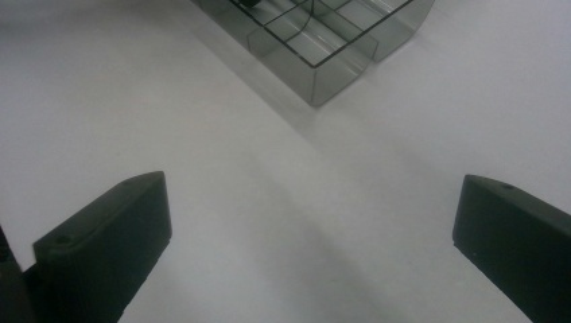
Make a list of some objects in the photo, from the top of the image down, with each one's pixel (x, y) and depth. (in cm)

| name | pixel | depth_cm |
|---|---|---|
| clear plastic organizer | [317, 47] | 21.8 |
| black object | [521, 242] | 8.1 |
| black object | [89, 267] | 6.7 |

